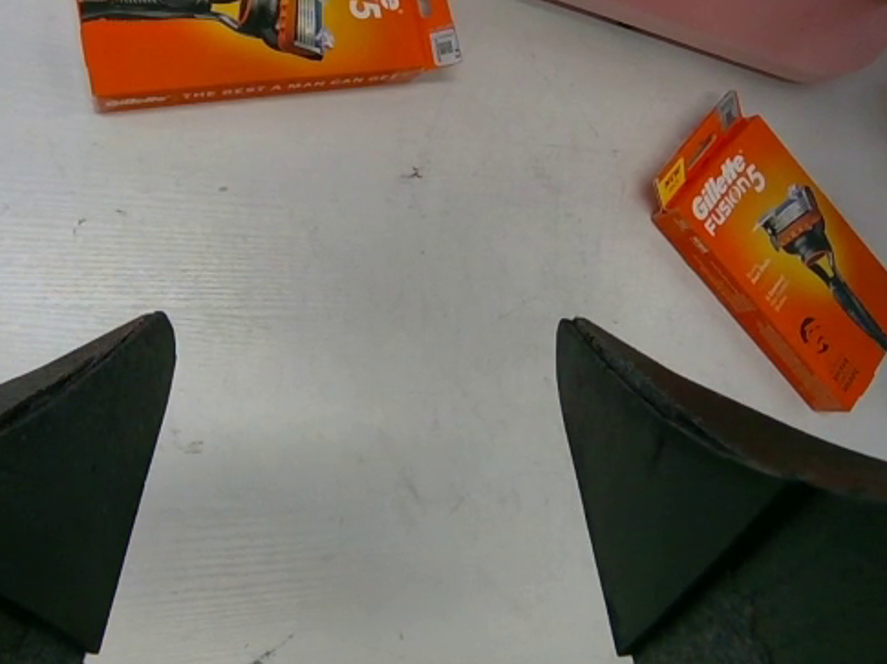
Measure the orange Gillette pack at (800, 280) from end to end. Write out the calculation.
Actual size ≈ 19.3 cm
Edges: (686, 144), (875, 369)
Apparent size = sqrt((875 - 686)^2 + (369 - 144)^2) = 294 px
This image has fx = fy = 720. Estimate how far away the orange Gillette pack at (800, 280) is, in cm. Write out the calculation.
Depth = focal length * actual size / apparent size = 720 * 19.3 / 294 = 47.3 cm
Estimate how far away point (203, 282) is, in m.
0.36
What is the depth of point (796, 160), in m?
0.50
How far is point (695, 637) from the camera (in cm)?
8.4
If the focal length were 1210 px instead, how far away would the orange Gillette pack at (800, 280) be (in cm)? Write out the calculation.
Depth = focal length * actual size / apparent size = 1210 * 19.3 / 294 = 79.4 cm
